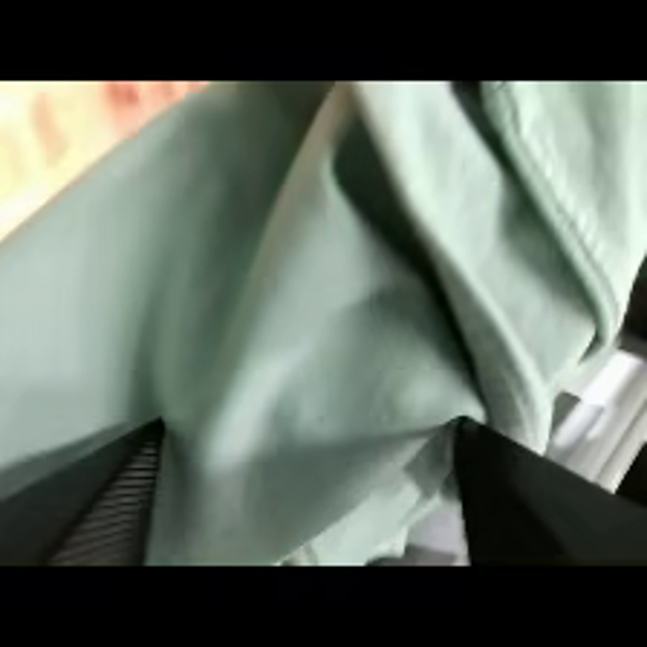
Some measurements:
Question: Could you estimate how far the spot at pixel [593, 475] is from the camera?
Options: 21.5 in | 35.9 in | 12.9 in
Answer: 21.5 in

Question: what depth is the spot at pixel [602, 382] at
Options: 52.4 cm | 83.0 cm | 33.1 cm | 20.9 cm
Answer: 52.4 cm

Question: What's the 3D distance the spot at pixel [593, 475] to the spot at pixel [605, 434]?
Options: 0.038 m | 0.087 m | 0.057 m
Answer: 0.038 m

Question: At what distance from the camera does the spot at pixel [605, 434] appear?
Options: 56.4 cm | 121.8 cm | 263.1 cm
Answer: 56.4 cm

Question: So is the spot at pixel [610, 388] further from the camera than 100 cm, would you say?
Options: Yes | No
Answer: No

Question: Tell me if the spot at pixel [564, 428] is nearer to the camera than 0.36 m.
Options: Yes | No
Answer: No

